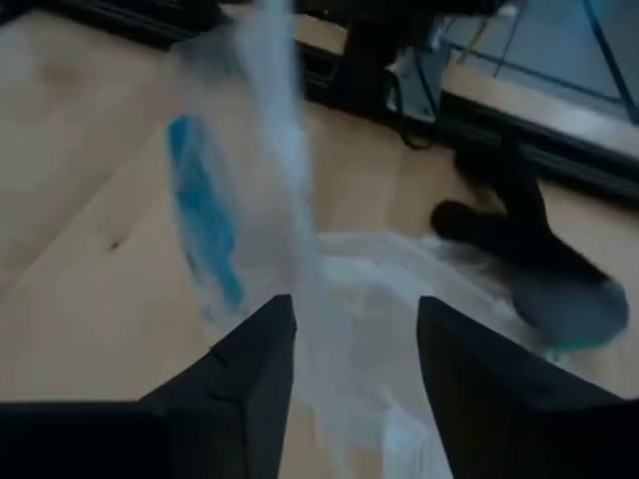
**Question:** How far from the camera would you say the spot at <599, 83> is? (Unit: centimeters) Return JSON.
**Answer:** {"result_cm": 241.1}

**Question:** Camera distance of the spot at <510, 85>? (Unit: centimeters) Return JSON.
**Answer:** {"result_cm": 55.6}

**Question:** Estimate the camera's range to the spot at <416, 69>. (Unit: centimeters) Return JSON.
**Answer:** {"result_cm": 47.5}

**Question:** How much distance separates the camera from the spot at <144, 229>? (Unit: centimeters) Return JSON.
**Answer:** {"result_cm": 30.9}

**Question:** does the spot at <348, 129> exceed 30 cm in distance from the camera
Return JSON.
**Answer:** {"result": true}

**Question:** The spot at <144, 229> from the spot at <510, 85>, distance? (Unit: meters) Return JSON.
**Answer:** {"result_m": 0.484}

